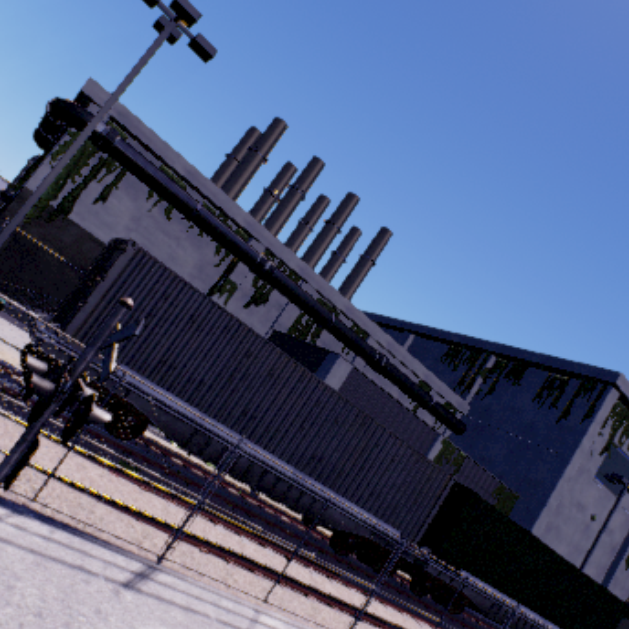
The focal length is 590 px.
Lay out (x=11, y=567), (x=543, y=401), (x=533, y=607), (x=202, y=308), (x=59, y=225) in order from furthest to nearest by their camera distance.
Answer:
(x=543, y=401)
(x=59, y=225)
(x=533, y=607)
(x=202, y=308)
(x=11, y=567)

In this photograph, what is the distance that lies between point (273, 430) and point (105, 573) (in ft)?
26.6

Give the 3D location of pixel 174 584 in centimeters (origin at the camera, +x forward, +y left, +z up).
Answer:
(848, 202, -397)

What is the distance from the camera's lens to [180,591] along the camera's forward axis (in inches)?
328

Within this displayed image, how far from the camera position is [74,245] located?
29324 mm

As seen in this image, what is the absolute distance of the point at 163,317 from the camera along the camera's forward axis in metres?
13.8

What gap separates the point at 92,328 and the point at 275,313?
21431mm

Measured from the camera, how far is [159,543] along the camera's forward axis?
9251mm

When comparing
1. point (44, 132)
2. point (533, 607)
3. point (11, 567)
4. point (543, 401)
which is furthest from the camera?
point (543, 401)

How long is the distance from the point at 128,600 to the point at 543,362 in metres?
35.4

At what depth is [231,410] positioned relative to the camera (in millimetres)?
14830

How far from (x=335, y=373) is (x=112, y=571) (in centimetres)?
1981

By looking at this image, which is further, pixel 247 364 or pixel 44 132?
pixel 44 132

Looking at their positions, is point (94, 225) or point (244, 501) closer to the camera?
point (244, 501)

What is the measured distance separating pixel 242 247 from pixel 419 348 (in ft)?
77.7

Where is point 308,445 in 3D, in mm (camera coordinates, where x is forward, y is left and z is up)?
(15982, 126, -3648)

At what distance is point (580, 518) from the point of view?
3512cm

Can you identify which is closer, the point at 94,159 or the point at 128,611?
the point at 128,611

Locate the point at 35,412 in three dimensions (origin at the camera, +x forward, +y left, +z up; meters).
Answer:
(4.32, 2.00, -0.72)

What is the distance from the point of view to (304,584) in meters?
11.3

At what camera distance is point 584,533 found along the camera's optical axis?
3550 cm

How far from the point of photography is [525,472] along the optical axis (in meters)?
35.3

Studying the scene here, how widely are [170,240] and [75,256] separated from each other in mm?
4683
